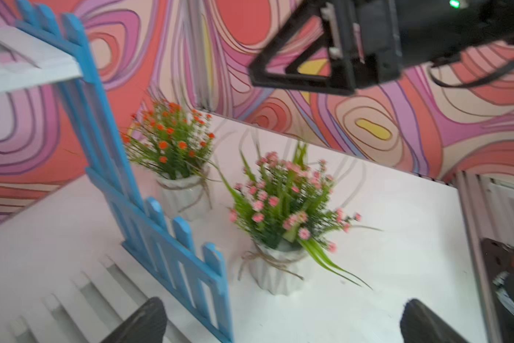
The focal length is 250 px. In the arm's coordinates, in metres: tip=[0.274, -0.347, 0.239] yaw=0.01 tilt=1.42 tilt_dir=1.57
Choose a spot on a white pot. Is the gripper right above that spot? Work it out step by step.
White pot: at (280, 282)
Going straight down, the gripper lands: below the picture
Gap right in the picture: about 0.014 m
Gap up in the picture: about 0.133 m
Picture right, in the arm's axes = (cos(yaw), sin(yaw)) = (cos(0.01), sin(0.01)) = (1.000, 0.010)
Picture up, in the arm's axes = (-sin(yaw), cos(yaw)) = (-0.010, 1.000)
Move = gap right * picture right + gap up * picture up = 0.014 * (1.000, 0.010) + 0.133 * (-0.010, 1.000) = (0.013, 0.133) m
New position = tip + move = (0.274, -0.347) + (0.013, 0.133) = (0.287, -0.214) m
Length of the move = sqrt(0.013^2 + 0.133^2) = 0.134 m
Lined up (within 0.02 m)? 0.134 >= 0.02, so no
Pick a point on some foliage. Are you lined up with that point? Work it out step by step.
Foliage: at (168, 143)
Going straight down, the gripper lands: below the picture
Gap right in the picture: about -0.153 m
Gap up in the picture: about 0.259 m
Picture right, in the arm's axes = (cos(yaw), sin(yaw)) = (cos(0.01), sin(0.01)) = (1.000, 0.010)
Picture up, in the arm's axes = (-sin(yaw), cos(yaw)) = (-0.010, 1.000)
Move = gap right * picture right + gap up * picture up = -0.153 * (1.000, 0.010) + 0.259 * (-0.010, 1.000) = (-0.156, 0.257) m
New position = tip + move = (0.274, -0.347) + (-0.156, 0.257) = (0.118, -0.090) m
Length of the move = sqrt((-0.156)^2 + 0.257^2) = 0.301 m
Lined up (within 0.02 m)? 0.301 >= 0.02, so no
